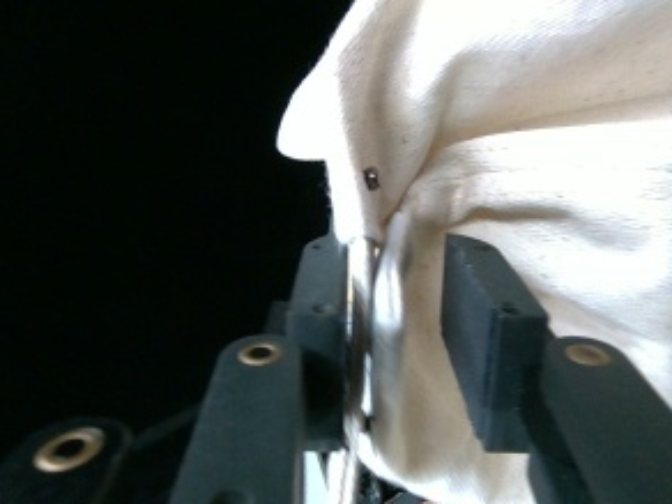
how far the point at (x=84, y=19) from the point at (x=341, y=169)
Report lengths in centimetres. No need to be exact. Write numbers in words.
Ninety-four centimetres
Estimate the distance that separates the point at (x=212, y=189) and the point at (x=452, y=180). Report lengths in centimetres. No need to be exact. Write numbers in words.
Ninety-six centimetres
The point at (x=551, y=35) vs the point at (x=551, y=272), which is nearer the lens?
The point at (x=551, y=35)
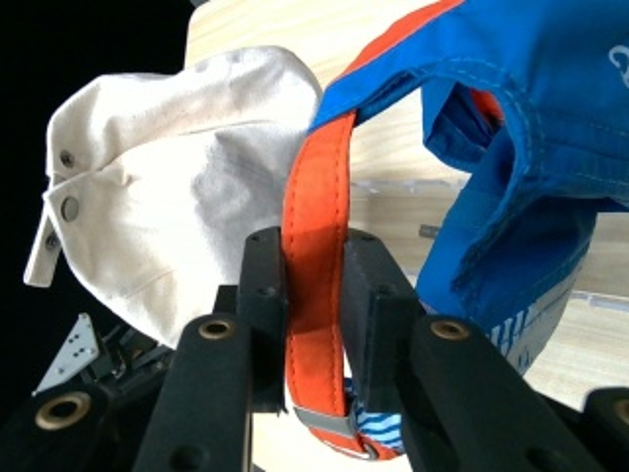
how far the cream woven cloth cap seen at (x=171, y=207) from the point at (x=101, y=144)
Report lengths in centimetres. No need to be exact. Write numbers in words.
Five centimetres
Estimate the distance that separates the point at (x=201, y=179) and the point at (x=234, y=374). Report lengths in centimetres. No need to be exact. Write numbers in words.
Seventeen centimetres
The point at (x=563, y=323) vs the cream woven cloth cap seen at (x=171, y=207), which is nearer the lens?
The cream woven cloth cap seen at (x=171, y=207)
